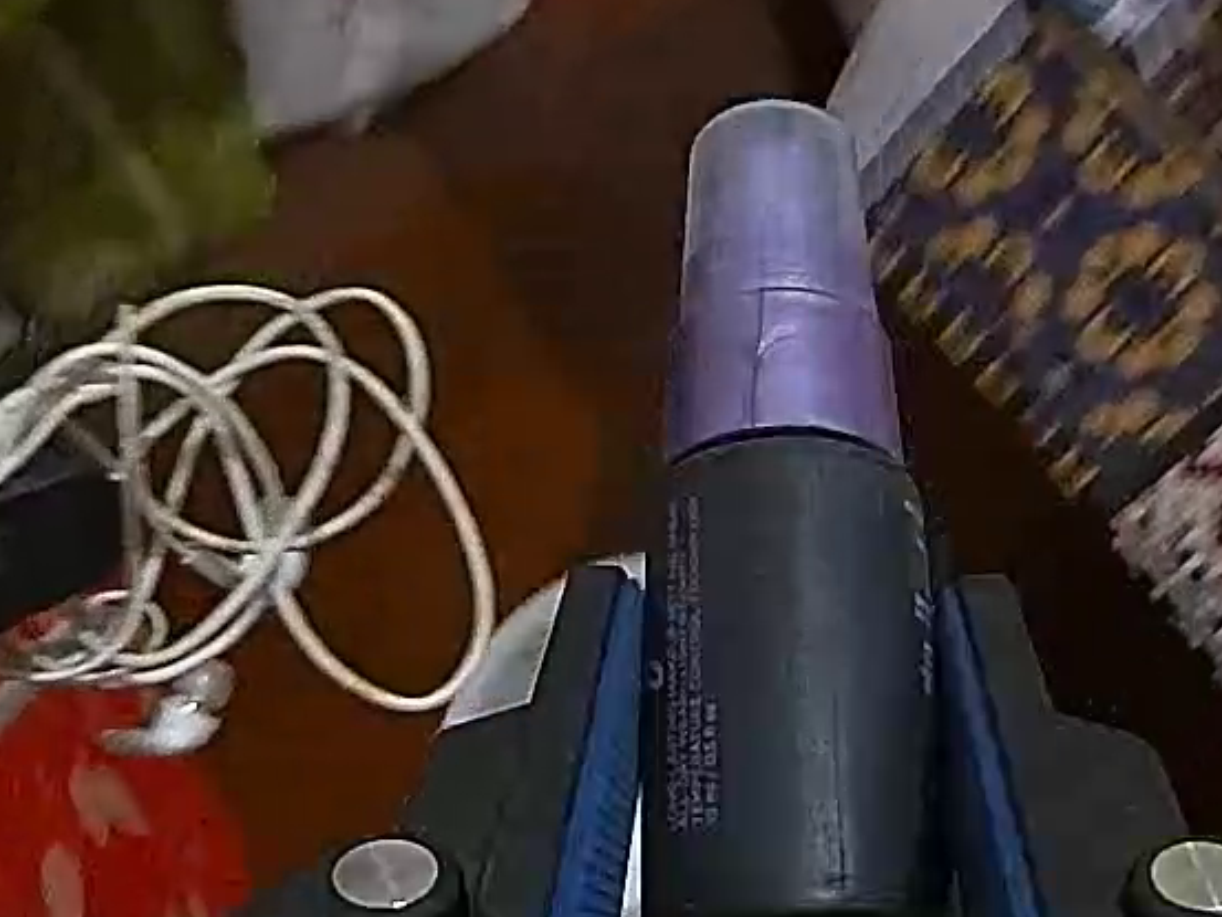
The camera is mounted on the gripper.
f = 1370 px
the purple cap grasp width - 2 centimeters.
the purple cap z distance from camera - 13 centimeters.
